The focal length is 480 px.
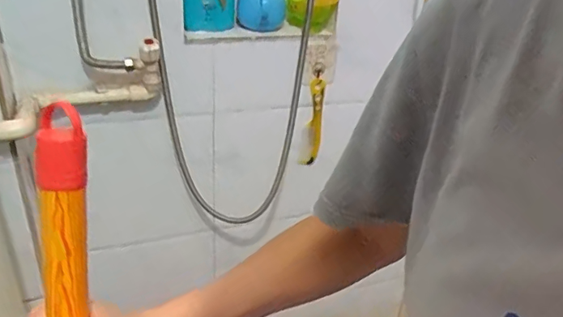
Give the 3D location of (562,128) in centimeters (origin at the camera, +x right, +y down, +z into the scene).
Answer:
(11.6, -1.2, 19.4)

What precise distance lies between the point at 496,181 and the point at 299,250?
9.30 inches

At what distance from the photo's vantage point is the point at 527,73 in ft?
0.702

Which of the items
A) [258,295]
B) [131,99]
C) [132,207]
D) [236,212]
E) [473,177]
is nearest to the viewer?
[473,177]

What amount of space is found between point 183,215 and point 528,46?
36.93 inches

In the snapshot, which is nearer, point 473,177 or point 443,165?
point 473,177

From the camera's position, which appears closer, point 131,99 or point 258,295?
point 258,295

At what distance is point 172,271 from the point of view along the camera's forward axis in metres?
1.094

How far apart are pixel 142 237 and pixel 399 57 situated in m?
0.867

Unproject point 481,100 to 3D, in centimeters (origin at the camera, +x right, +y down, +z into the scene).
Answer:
(10.0, -2.9, 23.7)

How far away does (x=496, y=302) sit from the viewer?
0.673 feet

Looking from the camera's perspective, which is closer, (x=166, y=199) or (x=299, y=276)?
(x=299, y=276)

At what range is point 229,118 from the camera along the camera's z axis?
3.314ft

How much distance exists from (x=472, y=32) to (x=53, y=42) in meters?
1.037

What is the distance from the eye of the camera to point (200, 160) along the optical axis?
3.356 feet

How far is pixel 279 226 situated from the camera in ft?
3.881

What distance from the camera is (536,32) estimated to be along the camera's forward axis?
0.214 m

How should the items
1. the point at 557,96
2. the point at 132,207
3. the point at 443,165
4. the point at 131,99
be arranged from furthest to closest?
the point at 132,207 → the point at 131,99 → the point at 443,165 → the point at 557,96

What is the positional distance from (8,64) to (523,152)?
3.577ft

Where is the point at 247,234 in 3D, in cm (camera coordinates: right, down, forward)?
(-8.1, 18.3, 116.2)

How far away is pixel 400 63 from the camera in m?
0.305

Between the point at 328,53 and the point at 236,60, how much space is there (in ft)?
0.634

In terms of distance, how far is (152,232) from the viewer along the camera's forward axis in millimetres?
1062
